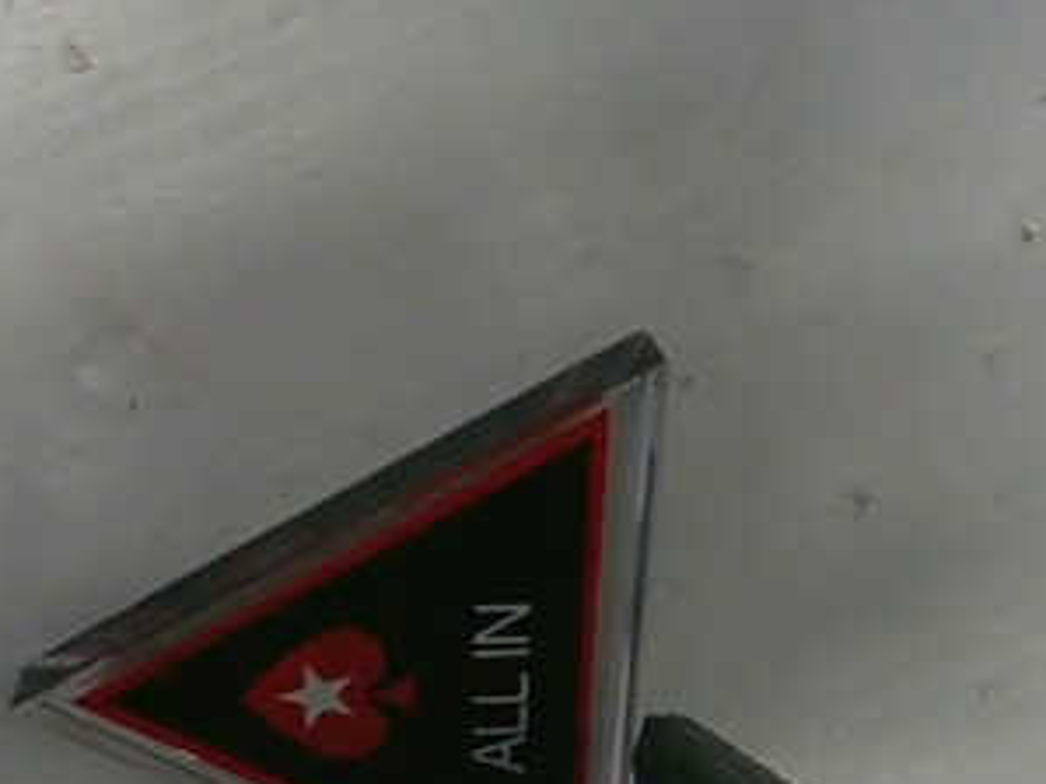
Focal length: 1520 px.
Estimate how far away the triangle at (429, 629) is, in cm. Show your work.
Physical size ≈ 4.9 cm
Endpoints: (145, 598), (635, 653)
Size in pixels = √((635 - 145)² + (653 - 598)²) = 493 px
Depth = focal length · physical size / size in pixels = 1520 · 4.9 / 493 = 15.1 cm
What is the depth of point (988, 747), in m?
0.160
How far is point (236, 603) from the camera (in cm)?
14.7
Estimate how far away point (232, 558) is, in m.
0.149
